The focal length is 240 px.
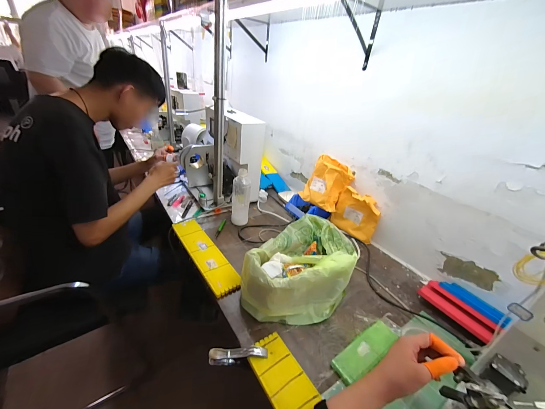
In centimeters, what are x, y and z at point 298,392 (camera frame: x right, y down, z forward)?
(4.8, 34.3, 43.6)

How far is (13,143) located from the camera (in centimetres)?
61.9

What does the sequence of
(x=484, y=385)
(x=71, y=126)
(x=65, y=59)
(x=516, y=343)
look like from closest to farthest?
(x=484, y=385)
(x=516, y=343)
(x=71, y=126)
(x=65, y=59)

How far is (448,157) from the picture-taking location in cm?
64.8

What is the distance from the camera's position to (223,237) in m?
0.81

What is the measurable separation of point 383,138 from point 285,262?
518 mm

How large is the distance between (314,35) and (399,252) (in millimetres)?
872

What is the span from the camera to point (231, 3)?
2.645 feet

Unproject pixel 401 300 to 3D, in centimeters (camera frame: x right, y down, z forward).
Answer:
(35.8, 26.7, 66.5)

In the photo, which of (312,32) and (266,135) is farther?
(266,135)

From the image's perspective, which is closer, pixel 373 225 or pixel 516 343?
pixel 516 343

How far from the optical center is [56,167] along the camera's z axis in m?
0.66

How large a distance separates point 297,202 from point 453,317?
1.995 feet

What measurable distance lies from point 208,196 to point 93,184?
0.45 metres

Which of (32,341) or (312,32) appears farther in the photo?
(312,32)

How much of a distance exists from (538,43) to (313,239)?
0.64 meters

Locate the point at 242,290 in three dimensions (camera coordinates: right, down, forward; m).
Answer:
(-0.074, 0.213, 0.591)

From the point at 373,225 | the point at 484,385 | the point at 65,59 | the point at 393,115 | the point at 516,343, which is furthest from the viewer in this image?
the point at 65,59

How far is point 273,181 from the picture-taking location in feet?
3.98

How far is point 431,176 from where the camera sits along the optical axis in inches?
27.12

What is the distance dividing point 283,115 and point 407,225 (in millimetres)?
752

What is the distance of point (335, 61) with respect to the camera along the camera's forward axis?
0.89 metres

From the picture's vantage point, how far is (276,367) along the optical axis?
468 millimetres
